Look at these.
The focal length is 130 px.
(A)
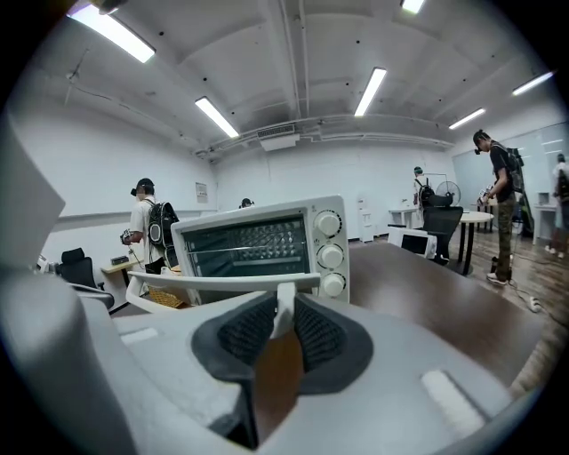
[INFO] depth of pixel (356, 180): 10.9 ft
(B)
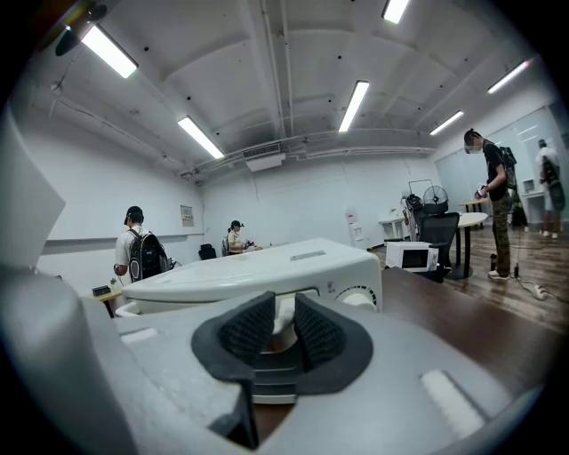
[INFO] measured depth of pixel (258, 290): 0.4 ft
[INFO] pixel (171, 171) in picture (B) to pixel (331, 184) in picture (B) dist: 13.7 ft
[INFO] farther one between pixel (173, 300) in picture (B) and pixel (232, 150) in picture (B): pixel (232, 150) in picture (B)
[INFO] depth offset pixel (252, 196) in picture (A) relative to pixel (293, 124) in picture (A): 3.8 ft
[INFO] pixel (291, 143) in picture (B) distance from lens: 10.1 ft
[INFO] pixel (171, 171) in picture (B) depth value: 8.4 ft
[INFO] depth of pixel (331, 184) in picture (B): 11.6 ft
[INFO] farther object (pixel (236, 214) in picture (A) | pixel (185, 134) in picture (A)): pixel (185, 134) in picture (A)
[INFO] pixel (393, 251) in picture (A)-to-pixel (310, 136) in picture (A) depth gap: 8.1 ft
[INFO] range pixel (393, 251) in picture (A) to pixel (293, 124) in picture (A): 10.8 ft
